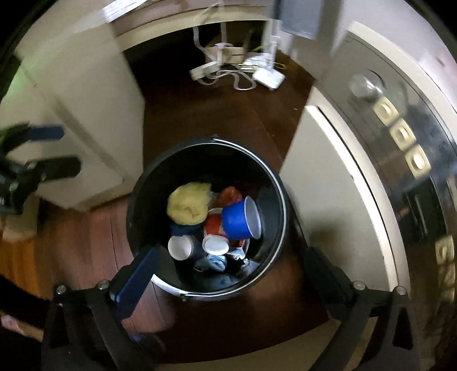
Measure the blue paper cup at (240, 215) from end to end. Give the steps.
Physical size ≈ 6.7 cm
Edge pixels: (239, 201), (243, 239)
Size in pixels = sqrt((243 - 239)^2 + (239 - 201)^2) = 38 px
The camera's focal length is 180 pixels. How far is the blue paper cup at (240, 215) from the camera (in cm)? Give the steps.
Depth = focal length * physical size / size in pixels = 180 * 6.7 / 38 = 31.7 cm
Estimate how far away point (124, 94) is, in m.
0.46
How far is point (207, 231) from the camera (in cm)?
33.7
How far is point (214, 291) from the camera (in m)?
0.19
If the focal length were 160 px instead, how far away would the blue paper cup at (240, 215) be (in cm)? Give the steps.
Depth = focal length * physical size / size in pixels = 160 * 6.7 / 38 = 28.2 cm
